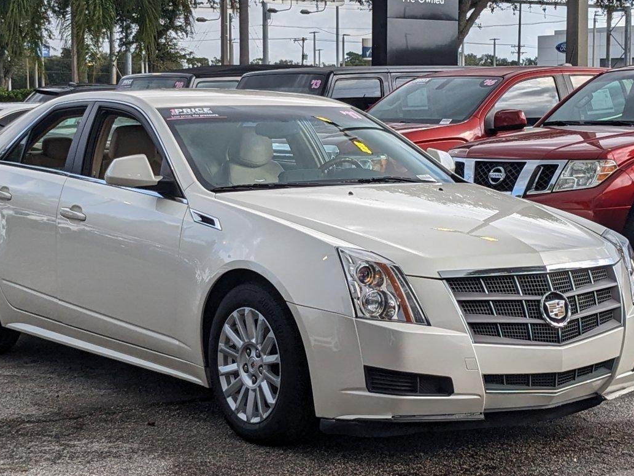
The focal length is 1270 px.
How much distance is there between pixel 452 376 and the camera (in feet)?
16.6

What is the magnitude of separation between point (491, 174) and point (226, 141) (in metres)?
3.62

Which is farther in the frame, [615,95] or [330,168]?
[615,95]

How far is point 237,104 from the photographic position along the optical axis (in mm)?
6757

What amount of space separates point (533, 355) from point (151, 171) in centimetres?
217

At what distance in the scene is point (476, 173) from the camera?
969cm

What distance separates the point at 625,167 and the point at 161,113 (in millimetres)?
3973

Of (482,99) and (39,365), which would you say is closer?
(39,365)

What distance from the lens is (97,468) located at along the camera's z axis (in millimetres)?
5247

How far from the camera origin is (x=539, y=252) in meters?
5.37

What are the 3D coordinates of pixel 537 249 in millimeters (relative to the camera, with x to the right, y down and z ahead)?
(937, 50, 5388)

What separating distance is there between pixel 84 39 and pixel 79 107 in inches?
1017

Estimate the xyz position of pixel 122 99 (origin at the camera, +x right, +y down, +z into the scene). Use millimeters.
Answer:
(-1052, -750, 6829)

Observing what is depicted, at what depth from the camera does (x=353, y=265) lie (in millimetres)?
5135

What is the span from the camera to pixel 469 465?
532 centimetres

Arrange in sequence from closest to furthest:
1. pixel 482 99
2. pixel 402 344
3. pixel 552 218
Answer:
1. pixel 402 344
2. pixel 552 218
3. pixel 482 99

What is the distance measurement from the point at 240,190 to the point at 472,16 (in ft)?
114

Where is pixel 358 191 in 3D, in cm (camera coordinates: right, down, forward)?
(20, -22, 616)

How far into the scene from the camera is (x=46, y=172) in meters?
7.09

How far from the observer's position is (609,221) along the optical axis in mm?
9028

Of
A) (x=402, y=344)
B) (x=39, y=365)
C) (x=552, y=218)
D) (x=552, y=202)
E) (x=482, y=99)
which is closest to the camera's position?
(x=402, y=344)

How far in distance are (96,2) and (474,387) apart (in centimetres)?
2780

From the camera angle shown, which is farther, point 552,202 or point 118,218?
point 552,202
